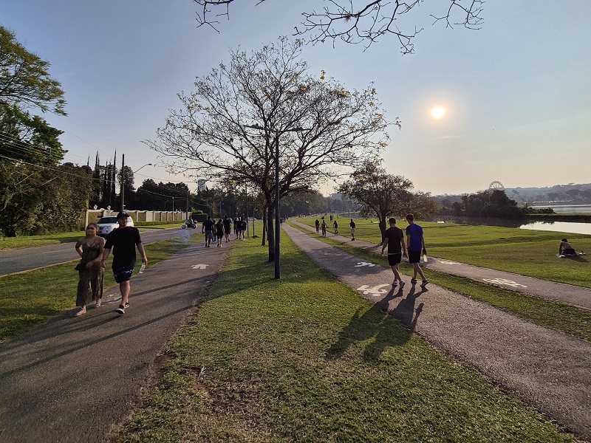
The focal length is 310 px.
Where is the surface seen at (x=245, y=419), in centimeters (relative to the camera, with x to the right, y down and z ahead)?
(-41, 169, 266)

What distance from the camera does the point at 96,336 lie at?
4842 mm

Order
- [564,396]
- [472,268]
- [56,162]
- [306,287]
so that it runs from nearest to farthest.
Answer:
[564,396]
[306,287]
[472,268]
[56,162]

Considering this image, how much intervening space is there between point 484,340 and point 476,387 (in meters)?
1.63

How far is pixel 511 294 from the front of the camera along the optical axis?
703cm

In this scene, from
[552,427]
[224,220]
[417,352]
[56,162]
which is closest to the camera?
[552,427]

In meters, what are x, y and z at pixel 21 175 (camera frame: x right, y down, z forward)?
(-21.17, -3.60, 25.03)

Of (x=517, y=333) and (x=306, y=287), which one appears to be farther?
(x=306, y=287)

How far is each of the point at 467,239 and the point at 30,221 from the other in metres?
34.9

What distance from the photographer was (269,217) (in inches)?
542

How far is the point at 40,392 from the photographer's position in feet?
10.7

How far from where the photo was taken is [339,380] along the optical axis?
323cm

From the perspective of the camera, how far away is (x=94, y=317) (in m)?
5.75

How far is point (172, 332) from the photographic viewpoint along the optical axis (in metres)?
4.94

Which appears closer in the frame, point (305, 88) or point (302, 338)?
point (302, 338)

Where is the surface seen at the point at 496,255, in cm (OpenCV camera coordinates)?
(1057, 175, 1566)

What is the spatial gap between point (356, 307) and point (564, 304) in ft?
13.8

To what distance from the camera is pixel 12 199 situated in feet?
79.4

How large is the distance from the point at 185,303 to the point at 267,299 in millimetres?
1729

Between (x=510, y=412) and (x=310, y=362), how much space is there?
79.4 inches

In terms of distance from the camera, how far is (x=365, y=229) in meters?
45.2

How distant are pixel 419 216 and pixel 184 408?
88.2 feet

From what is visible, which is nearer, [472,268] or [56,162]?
[472,268]
